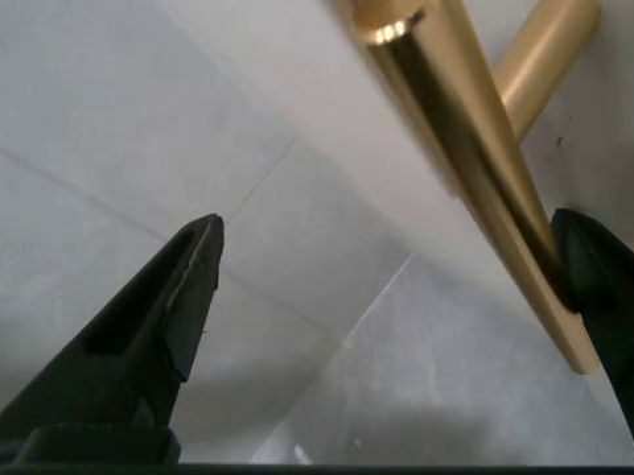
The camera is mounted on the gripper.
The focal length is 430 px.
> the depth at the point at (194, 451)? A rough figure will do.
~32 in
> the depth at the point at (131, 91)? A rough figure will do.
~20 in
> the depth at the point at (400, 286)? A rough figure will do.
~34 in
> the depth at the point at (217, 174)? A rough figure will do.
~23 in
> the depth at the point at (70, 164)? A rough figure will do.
~20 in
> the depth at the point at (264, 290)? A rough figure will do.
~29 in
